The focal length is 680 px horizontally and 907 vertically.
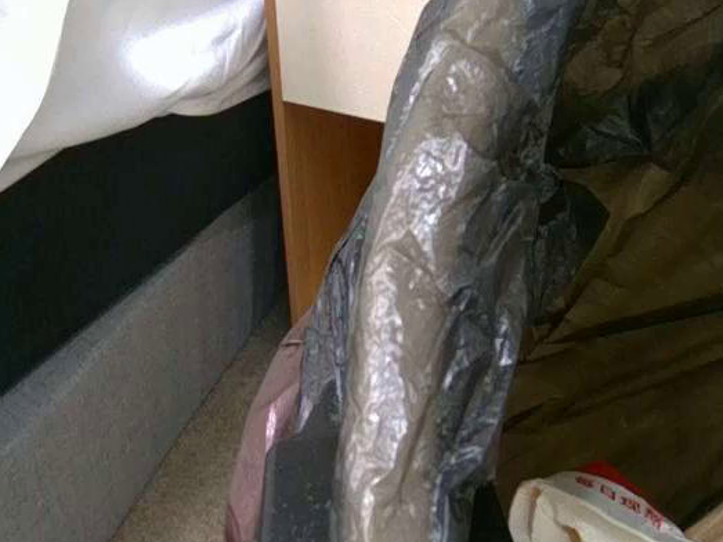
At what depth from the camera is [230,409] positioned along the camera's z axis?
0.767 m

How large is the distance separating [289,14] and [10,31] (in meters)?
0.305

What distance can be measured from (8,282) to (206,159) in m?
0.227

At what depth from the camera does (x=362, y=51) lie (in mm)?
632

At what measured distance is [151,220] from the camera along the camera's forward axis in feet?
2.041

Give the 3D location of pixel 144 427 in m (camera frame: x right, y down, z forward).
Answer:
(-0.221, 0.120, 0.670)

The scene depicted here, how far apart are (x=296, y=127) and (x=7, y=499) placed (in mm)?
380

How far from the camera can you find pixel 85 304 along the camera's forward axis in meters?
0.570

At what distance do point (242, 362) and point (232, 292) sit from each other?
0.073 meters

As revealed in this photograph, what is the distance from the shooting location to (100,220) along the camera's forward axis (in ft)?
1.861

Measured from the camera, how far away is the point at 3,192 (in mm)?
481

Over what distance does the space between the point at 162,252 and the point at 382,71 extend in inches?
9.49

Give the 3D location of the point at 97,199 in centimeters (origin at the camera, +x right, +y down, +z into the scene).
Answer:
(-22.0, -4.4, 56.0)

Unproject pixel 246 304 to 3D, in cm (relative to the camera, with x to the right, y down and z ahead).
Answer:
(-14.0, 3.2, 82.6)

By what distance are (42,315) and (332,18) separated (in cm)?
32.0

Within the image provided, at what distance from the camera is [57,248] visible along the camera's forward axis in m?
0.532

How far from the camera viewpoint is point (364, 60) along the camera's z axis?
24.95 inches

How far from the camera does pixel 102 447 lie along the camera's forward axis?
61.4 centimetres
